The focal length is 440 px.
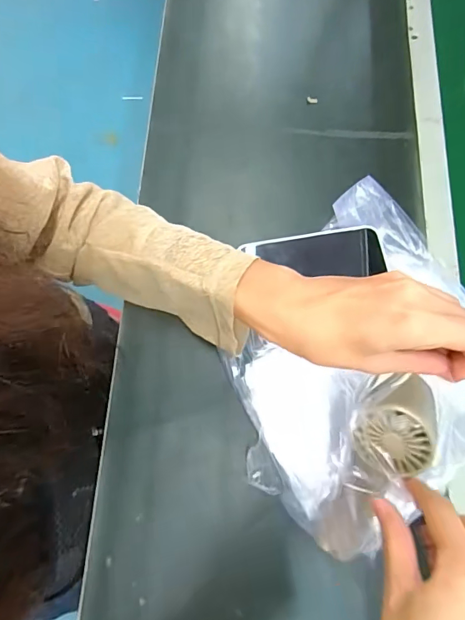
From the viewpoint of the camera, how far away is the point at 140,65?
139.3 centimetres

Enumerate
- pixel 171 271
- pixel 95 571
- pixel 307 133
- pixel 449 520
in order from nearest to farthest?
pixel 449 520 < pixel 171 271 < pixel 95 571 < pixel 307 133

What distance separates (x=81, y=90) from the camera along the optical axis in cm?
151.3

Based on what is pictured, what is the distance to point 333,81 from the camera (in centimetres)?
47.0

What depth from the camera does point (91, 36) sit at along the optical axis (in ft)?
4.616

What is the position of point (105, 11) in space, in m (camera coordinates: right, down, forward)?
(-0.429, -0.996, 1.329)

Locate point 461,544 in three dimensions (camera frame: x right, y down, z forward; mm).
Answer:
(121, 121, 252)

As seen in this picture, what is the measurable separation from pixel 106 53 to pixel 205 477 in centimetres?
148.8

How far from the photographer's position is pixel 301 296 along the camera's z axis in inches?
11.38

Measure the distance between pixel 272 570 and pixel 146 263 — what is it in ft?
0.927

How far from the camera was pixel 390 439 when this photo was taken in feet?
1.030

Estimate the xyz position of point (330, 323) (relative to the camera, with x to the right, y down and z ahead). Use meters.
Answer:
(0.060, 0.007, 0.271)

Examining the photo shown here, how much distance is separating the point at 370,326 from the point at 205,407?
0.205m

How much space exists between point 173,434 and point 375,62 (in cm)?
45.8

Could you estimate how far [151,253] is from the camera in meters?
0.320

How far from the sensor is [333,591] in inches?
15.95

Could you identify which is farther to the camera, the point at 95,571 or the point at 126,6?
the point at 126,6

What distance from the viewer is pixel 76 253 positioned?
1.110ft

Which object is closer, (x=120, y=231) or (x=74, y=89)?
(x=120, y=231)

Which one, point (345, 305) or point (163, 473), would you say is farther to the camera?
point (163, 473)

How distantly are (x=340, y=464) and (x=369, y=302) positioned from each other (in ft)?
0.536

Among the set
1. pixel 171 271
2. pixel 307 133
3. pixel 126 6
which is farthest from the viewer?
pixel 126 6

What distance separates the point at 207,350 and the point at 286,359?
7.5cm
